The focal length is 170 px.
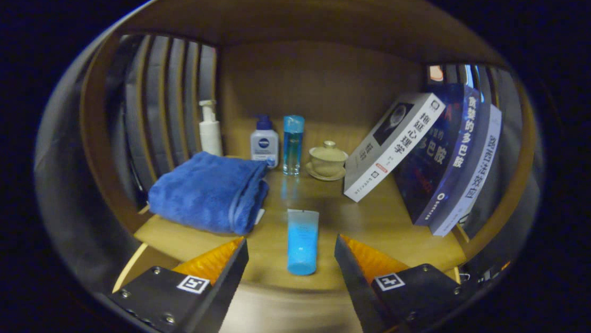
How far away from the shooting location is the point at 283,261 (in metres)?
0.17

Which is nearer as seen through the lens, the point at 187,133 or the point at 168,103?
the point at 168,103

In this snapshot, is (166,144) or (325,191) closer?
(166,144)

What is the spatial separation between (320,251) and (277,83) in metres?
0.39

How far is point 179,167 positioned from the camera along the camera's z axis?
24.5cm

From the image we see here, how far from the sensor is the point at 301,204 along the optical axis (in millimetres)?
278

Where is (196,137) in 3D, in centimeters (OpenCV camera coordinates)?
(-21.2, -7.4, 32.7)

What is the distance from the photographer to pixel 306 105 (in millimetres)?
377

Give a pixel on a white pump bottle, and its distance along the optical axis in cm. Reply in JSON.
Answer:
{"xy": [209, 128], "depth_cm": 32.2}

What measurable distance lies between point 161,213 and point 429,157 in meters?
0.42

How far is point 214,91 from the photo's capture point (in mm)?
352

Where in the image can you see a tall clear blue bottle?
[292,144]

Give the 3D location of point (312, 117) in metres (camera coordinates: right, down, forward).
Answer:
(0.039, -0.131, 0.388)

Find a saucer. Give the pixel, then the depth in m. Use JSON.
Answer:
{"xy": [318, 176], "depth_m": 0.336}

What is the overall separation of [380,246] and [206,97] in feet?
1.52

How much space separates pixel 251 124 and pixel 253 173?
0.675ft

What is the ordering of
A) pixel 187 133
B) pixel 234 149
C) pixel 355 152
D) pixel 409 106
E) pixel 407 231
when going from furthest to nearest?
pixel 234 149 > pixel 355 152 > pixel 187 133 > pixel 409 106 > pixel 407 231

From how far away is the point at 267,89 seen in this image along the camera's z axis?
36.6cm

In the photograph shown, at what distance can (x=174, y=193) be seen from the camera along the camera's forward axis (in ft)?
0.62

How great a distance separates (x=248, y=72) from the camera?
1.141ft
